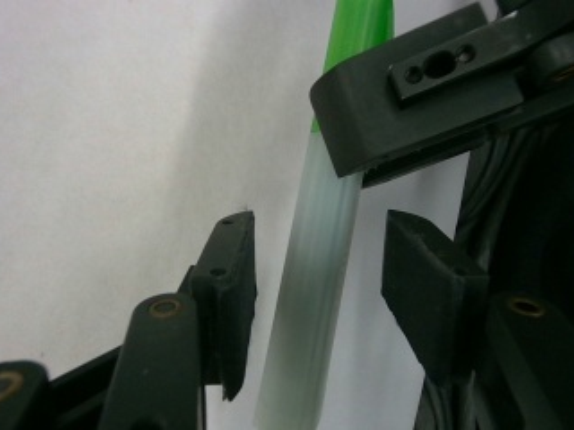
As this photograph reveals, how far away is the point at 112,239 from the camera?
0.459 ft

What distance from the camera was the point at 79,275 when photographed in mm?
137

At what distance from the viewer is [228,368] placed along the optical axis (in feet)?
0.246

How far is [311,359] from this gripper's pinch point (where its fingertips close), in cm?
3.5

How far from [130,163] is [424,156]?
10.3 cm

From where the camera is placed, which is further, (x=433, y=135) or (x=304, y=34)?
(x=304, y=34)

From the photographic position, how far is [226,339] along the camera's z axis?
0.240 ft

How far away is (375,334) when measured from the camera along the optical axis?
0.158 metres

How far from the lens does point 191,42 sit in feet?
0.502

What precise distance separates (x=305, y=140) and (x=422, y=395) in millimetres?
117

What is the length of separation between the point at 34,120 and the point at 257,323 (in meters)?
0.109

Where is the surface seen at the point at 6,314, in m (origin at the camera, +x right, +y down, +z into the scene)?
(-0.095, 0.034, 0.130)

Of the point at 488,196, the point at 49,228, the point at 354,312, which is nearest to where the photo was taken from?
the point at 49,228

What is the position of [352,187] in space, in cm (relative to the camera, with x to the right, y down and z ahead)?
(1.6, -0.7, 9.5)

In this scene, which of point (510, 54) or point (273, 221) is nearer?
point (510, 54)

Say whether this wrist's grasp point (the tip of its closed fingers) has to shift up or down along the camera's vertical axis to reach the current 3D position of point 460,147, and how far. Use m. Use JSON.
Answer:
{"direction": "up", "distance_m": 0.026}

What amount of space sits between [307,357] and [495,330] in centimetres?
4.2

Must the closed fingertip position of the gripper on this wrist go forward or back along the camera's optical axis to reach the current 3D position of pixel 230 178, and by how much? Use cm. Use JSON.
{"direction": "forward", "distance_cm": 3.8}

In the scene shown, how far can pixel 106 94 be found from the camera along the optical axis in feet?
0.473

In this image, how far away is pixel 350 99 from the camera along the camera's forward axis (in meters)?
0.083

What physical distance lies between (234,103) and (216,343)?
0.107 m

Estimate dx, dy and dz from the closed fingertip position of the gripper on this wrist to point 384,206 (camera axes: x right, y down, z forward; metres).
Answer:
(0.031, -0.011, 0.051)

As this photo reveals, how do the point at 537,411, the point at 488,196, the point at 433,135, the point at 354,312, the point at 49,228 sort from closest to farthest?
the point at 537,411
the point at 433,135
the point at 49,228
the point at 354,312
the point at 488,196

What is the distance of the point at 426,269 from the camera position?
0.263 ft

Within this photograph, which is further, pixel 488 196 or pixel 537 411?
pixel 488 196

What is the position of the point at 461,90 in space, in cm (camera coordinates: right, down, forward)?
(3.5, -2.5, 7.7)

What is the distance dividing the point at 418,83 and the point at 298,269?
4.8 centimetres
